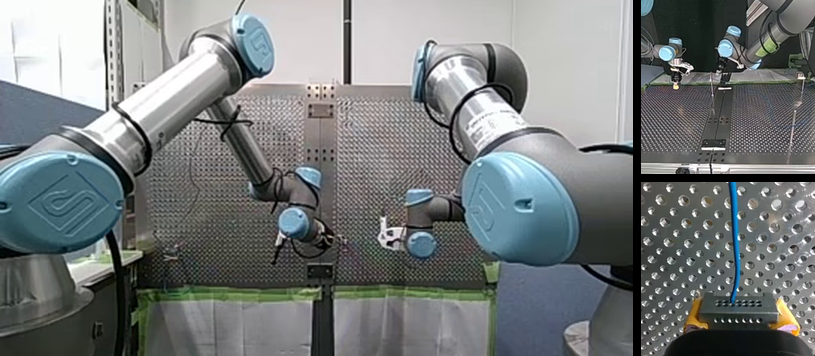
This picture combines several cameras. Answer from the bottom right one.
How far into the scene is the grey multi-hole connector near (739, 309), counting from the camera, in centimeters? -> approx. 11.5 cm
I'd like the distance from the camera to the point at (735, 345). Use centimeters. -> approx. 7.4 cm
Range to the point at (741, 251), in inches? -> approx. 8.4 in
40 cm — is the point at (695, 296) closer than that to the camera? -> yes
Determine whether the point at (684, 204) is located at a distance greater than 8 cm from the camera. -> yes
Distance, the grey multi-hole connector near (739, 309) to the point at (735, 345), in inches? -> approx. 1.6 in
